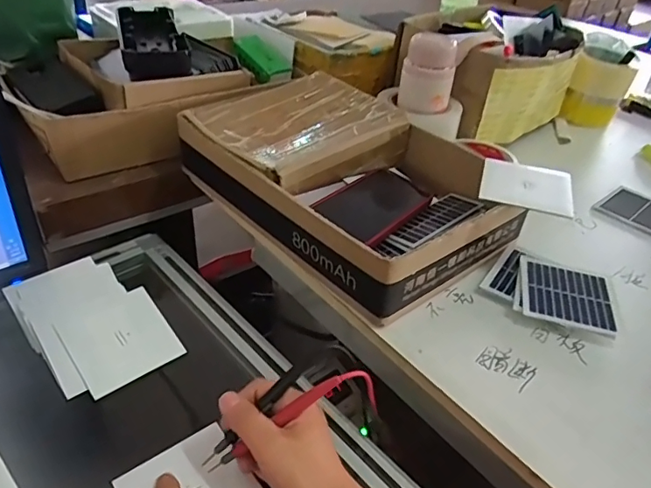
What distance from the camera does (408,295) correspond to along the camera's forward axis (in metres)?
0.460

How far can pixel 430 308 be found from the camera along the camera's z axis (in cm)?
48.9

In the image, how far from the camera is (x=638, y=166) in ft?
2.495

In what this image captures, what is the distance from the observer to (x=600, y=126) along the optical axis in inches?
34.09

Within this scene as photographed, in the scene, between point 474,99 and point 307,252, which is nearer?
point 307,252

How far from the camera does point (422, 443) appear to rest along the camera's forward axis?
1.855ft

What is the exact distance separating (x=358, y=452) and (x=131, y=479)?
0.593 feet

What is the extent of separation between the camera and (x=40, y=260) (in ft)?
1.784

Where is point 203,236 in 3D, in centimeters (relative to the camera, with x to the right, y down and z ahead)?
(-29.0, -1.8, 122.1)

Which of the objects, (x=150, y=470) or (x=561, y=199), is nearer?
(x=150, y=470)

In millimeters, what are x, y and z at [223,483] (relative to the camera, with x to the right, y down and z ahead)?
(-80, 187, 401)

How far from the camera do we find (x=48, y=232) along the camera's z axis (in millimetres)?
594

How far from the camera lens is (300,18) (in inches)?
34.74

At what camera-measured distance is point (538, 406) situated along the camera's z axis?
0.417 metres

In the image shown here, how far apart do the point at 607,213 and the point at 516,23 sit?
29.0 cm

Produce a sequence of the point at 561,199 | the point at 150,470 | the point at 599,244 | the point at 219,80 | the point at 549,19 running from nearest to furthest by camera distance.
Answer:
the point at 150,470, the point at 561,199, the point at 599,244, the point at 219,80, the point at 549,19

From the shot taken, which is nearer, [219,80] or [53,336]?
[53,336]

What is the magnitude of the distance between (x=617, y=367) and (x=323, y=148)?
1.168ft

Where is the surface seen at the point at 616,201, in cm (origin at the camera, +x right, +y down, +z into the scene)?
(40.1, -5.8, 70.7)

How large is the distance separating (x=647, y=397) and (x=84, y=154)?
626 millimetres

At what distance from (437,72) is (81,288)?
48.8 cm

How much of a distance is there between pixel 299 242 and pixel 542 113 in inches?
20.21

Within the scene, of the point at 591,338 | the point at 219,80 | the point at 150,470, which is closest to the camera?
the point at 150,470
